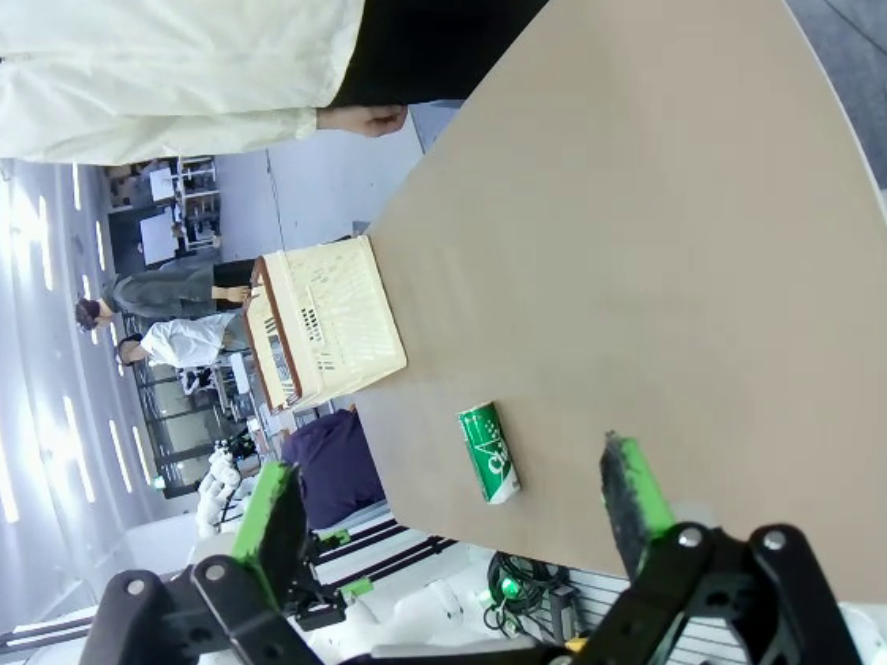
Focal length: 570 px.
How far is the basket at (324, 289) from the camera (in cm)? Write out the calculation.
Physical size: about 26.4 cm
Edge pixels: (301, 249), (342, 394)
Size in the image = sqrt((342 - 301)^2 + (394 - 249)^2) = 151 px
Depth = focal length * physical size / size in the image = 570 * 26.4 / 151 = 99.7 cm
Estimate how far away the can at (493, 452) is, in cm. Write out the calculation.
Physical size: about 5.3 cm
Edge pixels: (471, 460), (508, 448)
Size in the image = sqrt((508 - 471)^2 + (460 - 448)^2) = 39 px
Depth = focal length * physical size / size in the image = 570 * 5.3 / 39 = 77.5 cm
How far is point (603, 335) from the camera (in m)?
0.561
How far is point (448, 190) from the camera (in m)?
0.758
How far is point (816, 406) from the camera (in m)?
0.366
